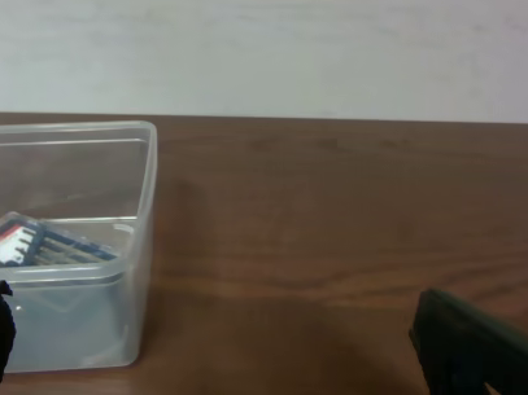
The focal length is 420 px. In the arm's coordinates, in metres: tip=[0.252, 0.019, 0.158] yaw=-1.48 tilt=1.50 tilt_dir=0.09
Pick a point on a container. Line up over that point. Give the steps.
Container: pixel (64, 172)
Where the gripper would land: below the image
Error right in the image ≈ -0.140 m
Error up in the image ≈ 0.272 m
Image right, in the arm's axes = (cos(yaw), sin(yaw)) = (cos(-1.48), sin(-1.48)) = (0.091, -0.996)
Image up, in the arm's axes = (-sin(yaw), cos(yaw)) = (0.996, 0.091)
Move = error right · image right + error up · image up = -0.140 · (0.091, -0.996) + 0.272 · (0.996, 0.091) = (0.258, 0.164) m
New position = tip + move = (0.252, 0.019) + (0.258, 0.164) = (0.510, 0.183) m
Distance to move = √(0.258² + 0.164²) = 0.306 m
Lined up before the move (within 0.02 m)? 0.306 ≥ 0.02, so no
